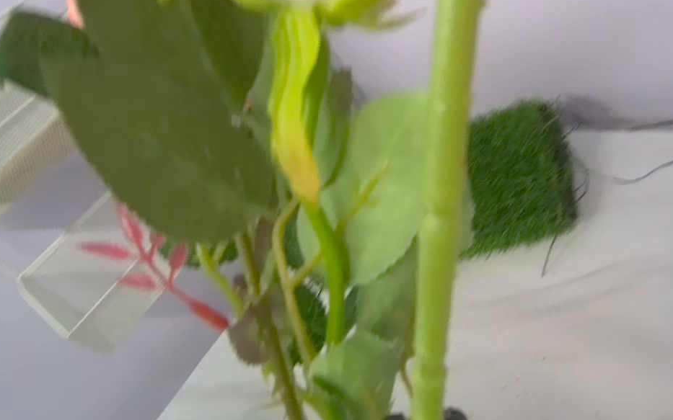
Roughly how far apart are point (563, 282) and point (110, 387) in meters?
0.613

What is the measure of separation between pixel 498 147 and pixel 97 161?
464 mm

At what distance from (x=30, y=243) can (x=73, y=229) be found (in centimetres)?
4.6

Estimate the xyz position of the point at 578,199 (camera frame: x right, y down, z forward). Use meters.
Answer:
(0.252, -0.010, 0.470)

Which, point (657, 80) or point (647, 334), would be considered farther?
point (657, 80)

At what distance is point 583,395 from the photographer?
0.354m

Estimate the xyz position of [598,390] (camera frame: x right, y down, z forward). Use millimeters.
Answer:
(198, 127, 348)

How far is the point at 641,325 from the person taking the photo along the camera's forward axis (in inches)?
13.95

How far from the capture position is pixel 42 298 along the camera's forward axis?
61.8cm

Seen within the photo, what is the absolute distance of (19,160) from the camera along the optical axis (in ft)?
1.743

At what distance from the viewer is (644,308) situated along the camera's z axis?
35.9 cm

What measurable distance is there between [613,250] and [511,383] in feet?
0.476

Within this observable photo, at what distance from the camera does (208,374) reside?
0.706 m

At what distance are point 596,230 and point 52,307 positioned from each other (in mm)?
587

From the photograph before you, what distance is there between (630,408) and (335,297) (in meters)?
0.310

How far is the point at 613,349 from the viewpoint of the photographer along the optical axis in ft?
1.175

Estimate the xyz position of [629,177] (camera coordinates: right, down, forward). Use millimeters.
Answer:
(295, -30, 445)

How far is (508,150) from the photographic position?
0.498m

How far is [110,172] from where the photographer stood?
0.362 feet
